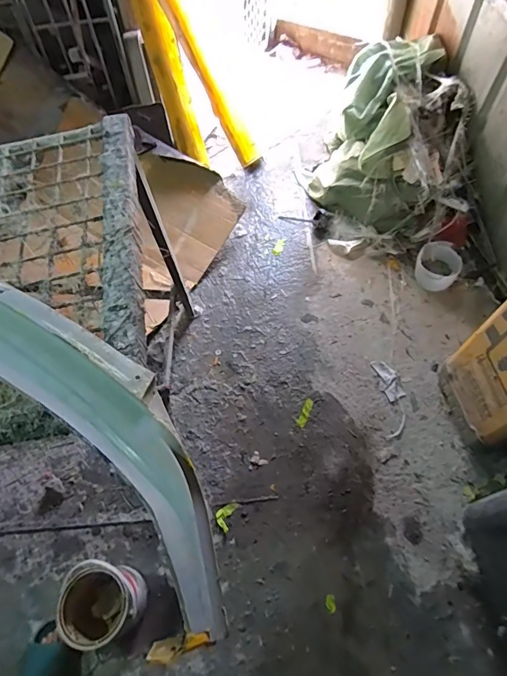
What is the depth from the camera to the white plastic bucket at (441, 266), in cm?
155.9
